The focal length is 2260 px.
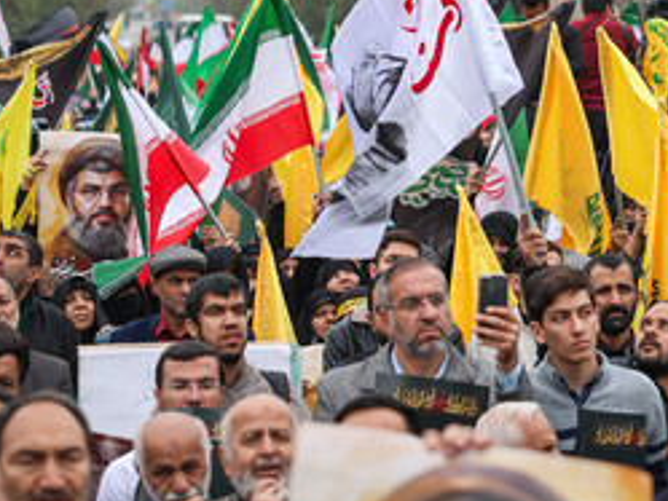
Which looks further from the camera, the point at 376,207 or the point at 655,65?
the point at 655,65

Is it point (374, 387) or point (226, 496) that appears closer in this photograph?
point (226, 496)

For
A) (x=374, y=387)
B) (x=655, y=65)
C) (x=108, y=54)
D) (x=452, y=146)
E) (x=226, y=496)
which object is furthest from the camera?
(x=655, y=65)

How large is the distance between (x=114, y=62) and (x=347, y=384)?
12.2 feet

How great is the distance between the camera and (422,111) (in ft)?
30.8

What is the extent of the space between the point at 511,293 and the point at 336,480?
460 centimetres

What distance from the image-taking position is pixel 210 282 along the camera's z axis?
26.7ft

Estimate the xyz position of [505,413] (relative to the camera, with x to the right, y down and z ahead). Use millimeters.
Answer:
(452, 432, 5936)

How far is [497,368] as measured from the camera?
7735 mm

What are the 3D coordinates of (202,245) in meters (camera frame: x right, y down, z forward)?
(-0.71, -0.03, 12.38)

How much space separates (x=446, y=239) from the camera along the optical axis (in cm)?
1151

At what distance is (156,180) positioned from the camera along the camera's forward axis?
1060 centimetres

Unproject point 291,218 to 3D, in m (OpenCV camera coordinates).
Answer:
(-0.24, -0.18, 13.04)

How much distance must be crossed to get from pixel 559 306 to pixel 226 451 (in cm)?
179

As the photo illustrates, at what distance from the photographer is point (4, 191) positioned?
35.6 ft

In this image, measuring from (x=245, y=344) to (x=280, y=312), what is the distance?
115 centimetres

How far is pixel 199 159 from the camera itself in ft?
36.1

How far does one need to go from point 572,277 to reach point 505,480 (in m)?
4.08

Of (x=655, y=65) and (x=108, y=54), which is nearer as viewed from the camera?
(x=108, y=54)

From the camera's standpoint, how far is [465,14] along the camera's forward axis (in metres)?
9.22

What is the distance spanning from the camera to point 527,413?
19.3ft

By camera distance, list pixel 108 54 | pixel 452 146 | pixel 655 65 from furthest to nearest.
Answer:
pixel 655 65 > pixel 108 54 > pixel 452 146

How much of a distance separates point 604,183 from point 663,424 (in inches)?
205
